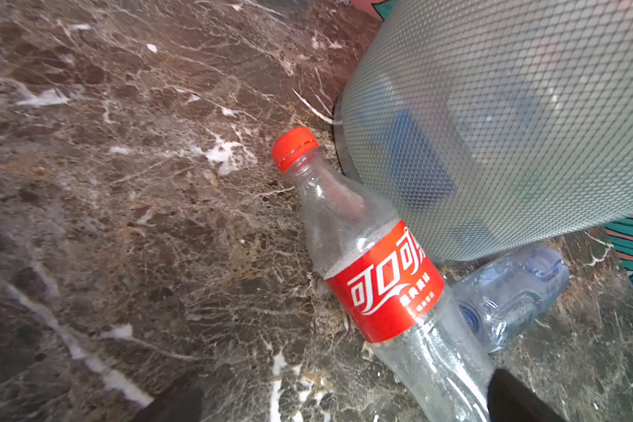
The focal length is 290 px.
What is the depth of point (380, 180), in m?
0.23
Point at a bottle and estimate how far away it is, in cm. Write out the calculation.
Pixel: (387, 284)
Endpoints: (358, 327), (438, 272)
Span in pixels = √((438 − 358)² + (327 − 272)²) = 97 px
Real span ≈ 5.6 cm
Distance = focal length × real span ÷ span in pixels = 290 × 5.6 ÷ 97 = 16.7 cm
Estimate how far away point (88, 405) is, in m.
0.12
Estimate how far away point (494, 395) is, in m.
0.09
